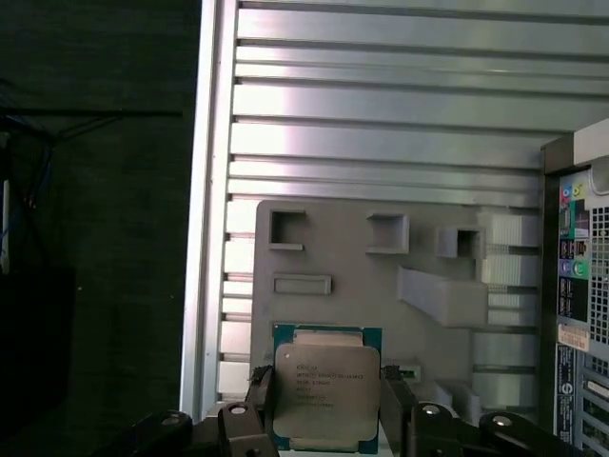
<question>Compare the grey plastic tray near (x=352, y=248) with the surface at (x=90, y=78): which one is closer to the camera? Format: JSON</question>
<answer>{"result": "grey plastic tray near (x=352, y=248)"}</answer>
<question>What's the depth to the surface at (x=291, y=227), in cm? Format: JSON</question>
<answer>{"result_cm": 37.2}</answer>
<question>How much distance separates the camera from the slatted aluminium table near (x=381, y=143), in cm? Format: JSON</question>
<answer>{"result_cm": 38.0}</answer>
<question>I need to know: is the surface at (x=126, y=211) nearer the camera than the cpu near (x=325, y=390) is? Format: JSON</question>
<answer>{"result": false}</answer>
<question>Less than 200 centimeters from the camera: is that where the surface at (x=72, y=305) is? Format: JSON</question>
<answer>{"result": true}</answer>
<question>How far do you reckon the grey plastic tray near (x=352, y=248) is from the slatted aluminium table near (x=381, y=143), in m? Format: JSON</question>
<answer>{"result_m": 0.110}</answer>
